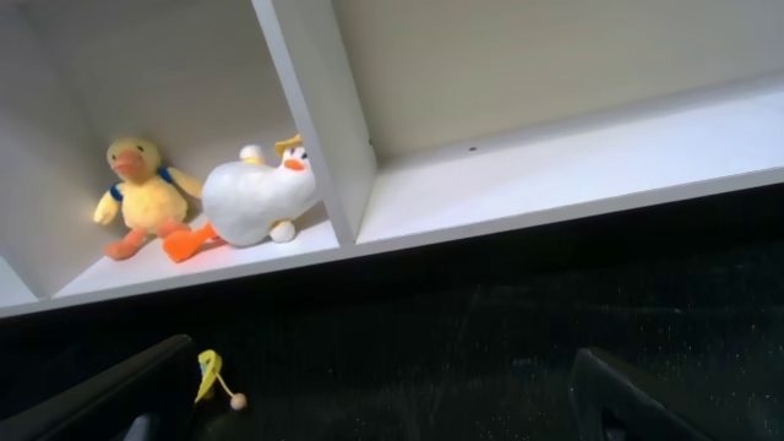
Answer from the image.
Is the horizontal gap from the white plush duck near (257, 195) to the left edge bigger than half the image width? No
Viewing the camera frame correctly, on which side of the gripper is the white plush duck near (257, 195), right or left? Left
